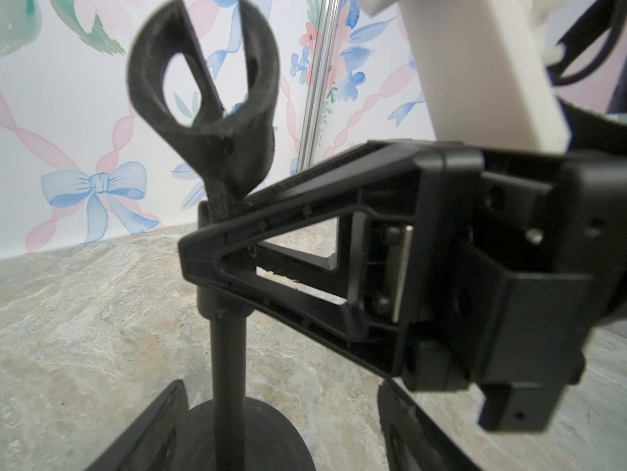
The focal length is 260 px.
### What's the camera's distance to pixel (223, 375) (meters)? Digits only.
0.108

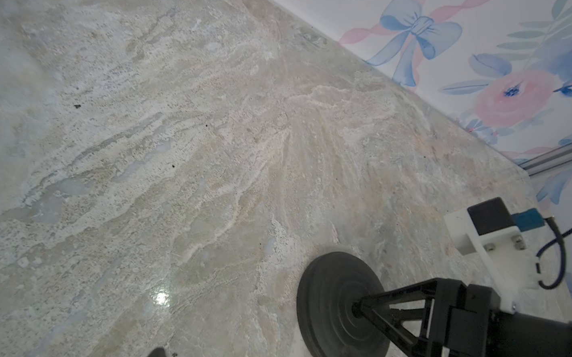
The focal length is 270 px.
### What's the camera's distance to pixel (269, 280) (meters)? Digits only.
0.250

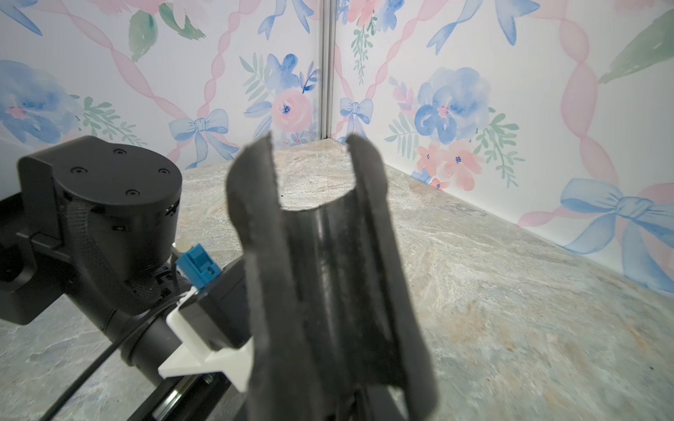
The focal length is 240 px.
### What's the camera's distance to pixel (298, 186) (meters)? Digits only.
0.510

